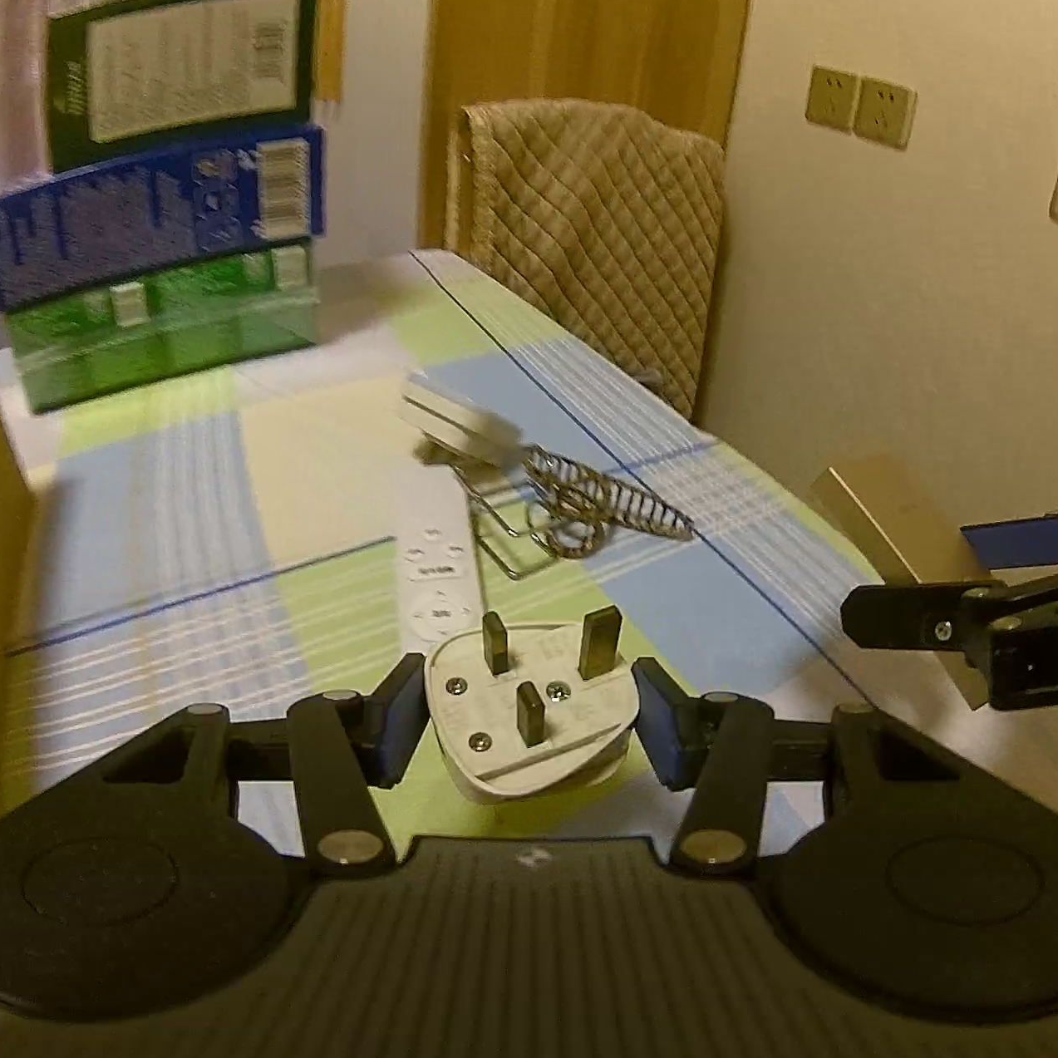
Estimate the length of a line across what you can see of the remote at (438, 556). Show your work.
Physical span ≈ 3.8 cm
Opposite edges: (397, 559), (475, 555)
Span in the image = √((475 − 397)² + (559 − 555)²) = 78 px
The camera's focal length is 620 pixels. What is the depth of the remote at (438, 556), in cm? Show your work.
Distance from the camera = focal length × physical span ÷ span in the image = 620 × 3.8 ÷ 78 = 30.2 cm
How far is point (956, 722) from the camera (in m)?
0.253
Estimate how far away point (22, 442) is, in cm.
35.9
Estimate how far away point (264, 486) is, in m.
0.350
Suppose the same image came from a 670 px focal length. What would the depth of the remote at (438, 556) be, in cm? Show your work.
Distance from the camera = focal length × physical span ÷ span in the image = 670 × 3.8 ÷ 78 = 32.6 cm
